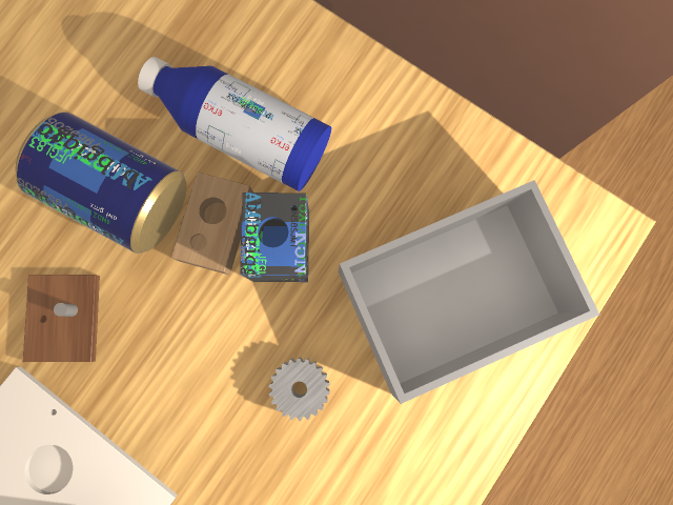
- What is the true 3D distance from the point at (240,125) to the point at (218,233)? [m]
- 0.088 m
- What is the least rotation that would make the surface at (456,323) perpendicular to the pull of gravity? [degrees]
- 0°
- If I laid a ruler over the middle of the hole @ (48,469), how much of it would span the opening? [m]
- 0.038 m
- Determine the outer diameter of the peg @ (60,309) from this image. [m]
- 0.011 m
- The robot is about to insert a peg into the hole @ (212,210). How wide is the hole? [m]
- 0.022 m
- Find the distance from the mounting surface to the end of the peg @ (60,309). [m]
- 0.021 m
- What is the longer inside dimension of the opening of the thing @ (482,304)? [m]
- 0.151 m
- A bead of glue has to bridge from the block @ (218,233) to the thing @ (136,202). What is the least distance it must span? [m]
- 0.006 m
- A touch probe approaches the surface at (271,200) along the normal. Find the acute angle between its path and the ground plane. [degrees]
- 90°
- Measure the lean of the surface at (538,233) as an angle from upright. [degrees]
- 0°
